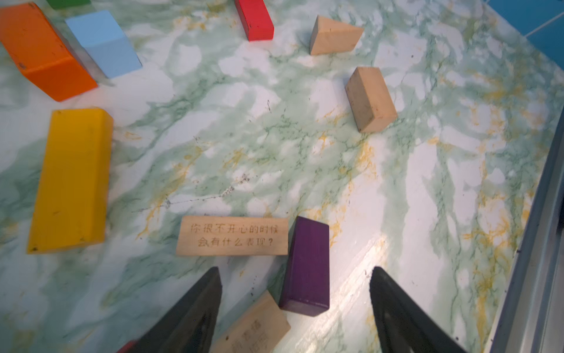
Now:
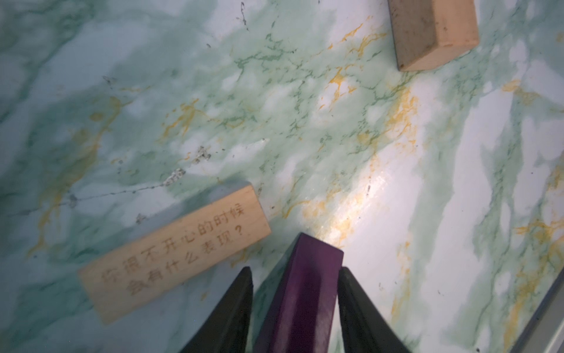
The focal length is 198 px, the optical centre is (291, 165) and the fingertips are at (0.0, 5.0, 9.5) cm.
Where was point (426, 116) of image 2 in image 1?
[381, 158]
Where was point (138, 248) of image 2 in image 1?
[215, 221]
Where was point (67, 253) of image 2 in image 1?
[160, 237]
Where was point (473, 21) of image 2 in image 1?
[392, 105]
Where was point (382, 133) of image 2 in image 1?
[353, 167]
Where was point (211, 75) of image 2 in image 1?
[251, 135]
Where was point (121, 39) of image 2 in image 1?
[205, 118]
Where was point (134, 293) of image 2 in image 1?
[200, 245]
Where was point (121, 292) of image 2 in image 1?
[195, 240]
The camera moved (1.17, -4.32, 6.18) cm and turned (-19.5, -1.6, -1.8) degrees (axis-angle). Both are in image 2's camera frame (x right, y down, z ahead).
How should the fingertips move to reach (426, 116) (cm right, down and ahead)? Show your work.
In image 1: (381, 158)
Lens distortion: small
Corrected for the turn = (381, 158) rotated by (19.5, 1.6, 1.8) degrees = (396, 90)
Shift in x = 396 - 426 = -30 px
Pixels from centre = 396 - 291 = 105 px
Depth = (focal length × move right - pixels from centre × move ahead) / shift = (198 × 1.17 - 105 × 6.18) / (-30) = (231.66 - 648.9) / (-30) = -417.24 / (-30) = 13.9 cm
Right of the camera ≈ 9.5 cm
Down from the camera ≈ -3.2 cm
From the fingertips = (right, down, depth) - fingertips = (9.5, -3.2, 13.9) - (0.0, 5.0, 9.5) = (9.5, -8.2, 4.4) cm
Between the fingers? no
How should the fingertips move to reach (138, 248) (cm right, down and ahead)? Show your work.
In image 1: (215, 221)
Lens distortion: small
Corrected for the turn = (215, 221) rotated by (19.5, 1.6, 1.8) degrees = (223, 150)
Shift in y = 150 - 248 = -98 px
Pixels from centre = 150 - 165 = -15 px
Depth = (focal length × move down - pixels from centre × move ahead) / shift = (198 × (-4.32) - (-15) × 6.18) / (-98) = (-855.36 - (-92.7)) / (-98) = -762.66 / (-98) = 7.8 cm
Right of the camera ≈ -6.1 cm
Down from the camera ≈ 3.1 cm
From the fingertips = (right, down, depth) - fingertips = (-6.1, 3.1, 7.8) - (0.0, 5.0, 9.5) = (-6.1, -1.9, -1.7) cm
Between the fingers? no
